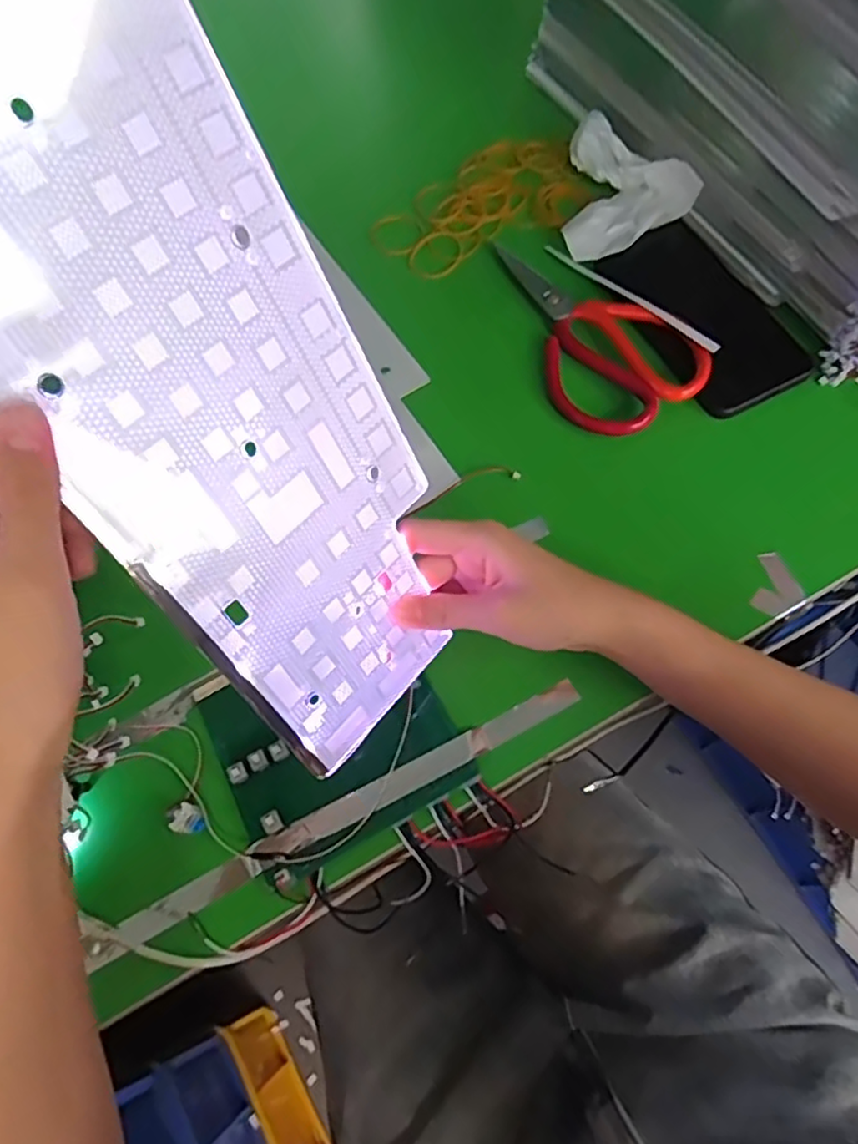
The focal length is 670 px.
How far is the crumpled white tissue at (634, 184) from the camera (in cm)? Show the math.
Edges: (595, 109), (595, 261)
Physical size ≈ 11.4 cm
Apparent size = 261 - 109 = 152 px
Distance from the camera = focal length * physical size / apparent size = 670 * 11.4 / 152 = 50.2 cm
